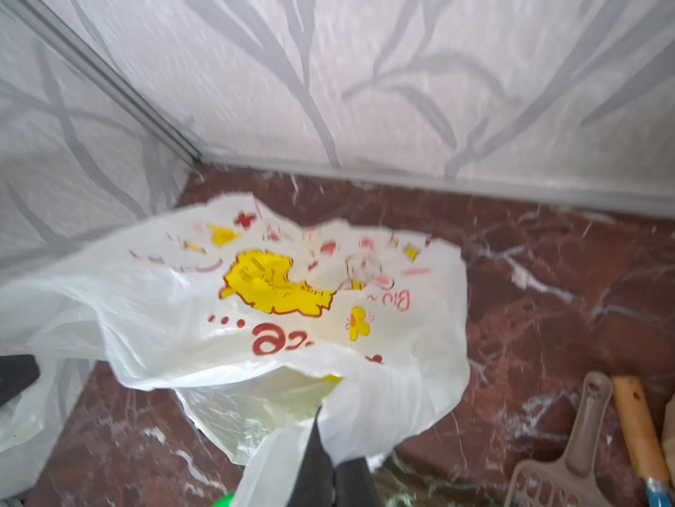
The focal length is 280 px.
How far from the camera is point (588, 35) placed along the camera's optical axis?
250 mm

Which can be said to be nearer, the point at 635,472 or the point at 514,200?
the point at 635,472

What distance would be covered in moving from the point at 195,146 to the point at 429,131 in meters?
0.548

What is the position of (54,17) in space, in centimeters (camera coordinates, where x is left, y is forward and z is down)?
(43.9, 43.0, -33.9)

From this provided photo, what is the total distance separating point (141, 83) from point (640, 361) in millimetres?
815

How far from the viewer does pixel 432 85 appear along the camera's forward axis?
0.339m

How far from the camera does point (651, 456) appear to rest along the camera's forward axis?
0.854 ft

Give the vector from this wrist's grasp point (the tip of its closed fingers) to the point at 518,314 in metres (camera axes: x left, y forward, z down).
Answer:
(-0.221, 0.256, 0.018)

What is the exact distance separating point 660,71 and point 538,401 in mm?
311

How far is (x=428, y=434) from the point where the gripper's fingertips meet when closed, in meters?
0.304

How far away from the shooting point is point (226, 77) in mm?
438

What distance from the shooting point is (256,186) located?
0.572 m

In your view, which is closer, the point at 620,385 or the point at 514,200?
the point at 620,385

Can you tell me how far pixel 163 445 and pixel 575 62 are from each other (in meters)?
0.691

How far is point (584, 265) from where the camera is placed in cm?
34.7

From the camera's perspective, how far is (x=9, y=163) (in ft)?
1.450

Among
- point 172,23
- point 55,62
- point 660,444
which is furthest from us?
point 55,62

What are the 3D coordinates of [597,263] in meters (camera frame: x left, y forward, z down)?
(-0.307, 0.343, 0.012)

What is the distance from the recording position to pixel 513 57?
0.284 metres

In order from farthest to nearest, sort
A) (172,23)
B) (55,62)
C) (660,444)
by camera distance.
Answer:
(55,62), (172,23), (660,444)

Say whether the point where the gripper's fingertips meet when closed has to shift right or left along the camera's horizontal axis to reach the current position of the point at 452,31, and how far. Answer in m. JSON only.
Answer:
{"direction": "right", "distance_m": 0.114}

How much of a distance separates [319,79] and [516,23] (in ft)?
0.742

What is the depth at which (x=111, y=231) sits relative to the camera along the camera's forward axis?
586 millimetres

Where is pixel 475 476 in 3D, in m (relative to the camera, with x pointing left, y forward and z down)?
(-0.149, 0.310, 0.225)

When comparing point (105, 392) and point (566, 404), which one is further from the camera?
point (105, 392)

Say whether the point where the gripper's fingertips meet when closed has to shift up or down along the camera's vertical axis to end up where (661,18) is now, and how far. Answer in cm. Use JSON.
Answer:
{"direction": "up", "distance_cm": 22.0}

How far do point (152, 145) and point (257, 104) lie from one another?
12.42 inches
